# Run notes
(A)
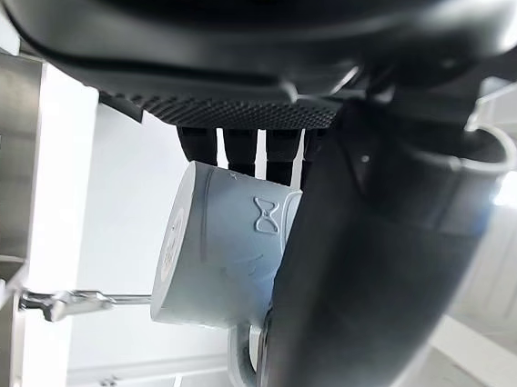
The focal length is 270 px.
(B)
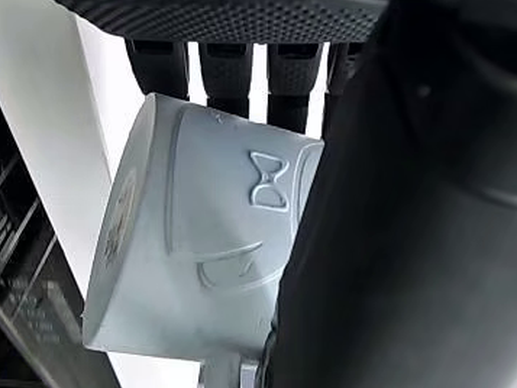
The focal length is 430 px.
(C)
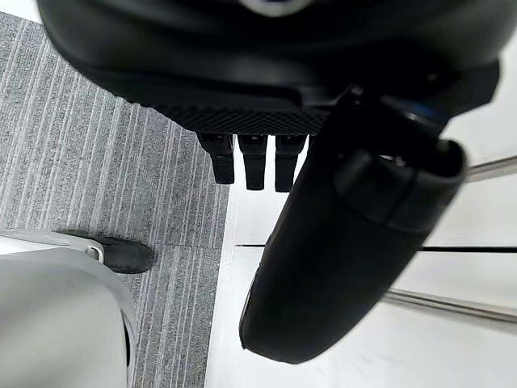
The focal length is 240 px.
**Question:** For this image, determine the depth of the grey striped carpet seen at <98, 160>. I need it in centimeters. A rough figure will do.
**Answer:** I'd estimate 52 cm.

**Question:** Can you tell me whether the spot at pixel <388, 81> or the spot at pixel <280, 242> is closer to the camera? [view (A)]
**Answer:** The spot at pixel <388, 81>, I think.

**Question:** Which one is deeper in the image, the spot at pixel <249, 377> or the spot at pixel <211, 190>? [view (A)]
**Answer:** My answer is the spot at pixel <211, 190>.

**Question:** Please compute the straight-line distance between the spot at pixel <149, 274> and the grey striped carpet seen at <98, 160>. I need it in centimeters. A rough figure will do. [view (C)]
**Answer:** Around 27 cm, point to point.

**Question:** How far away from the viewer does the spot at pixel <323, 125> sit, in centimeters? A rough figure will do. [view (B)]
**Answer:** It's about 16 cm away.

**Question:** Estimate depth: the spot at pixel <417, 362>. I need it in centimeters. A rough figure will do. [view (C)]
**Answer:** Its depth is about 14 cm.

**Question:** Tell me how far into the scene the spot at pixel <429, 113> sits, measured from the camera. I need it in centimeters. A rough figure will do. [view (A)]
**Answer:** I'd say 5 cm.

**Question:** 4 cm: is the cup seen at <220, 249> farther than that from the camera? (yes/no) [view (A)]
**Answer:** yes

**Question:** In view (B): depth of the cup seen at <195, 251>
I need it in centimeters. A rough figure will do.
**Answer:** It's 10 cm away.

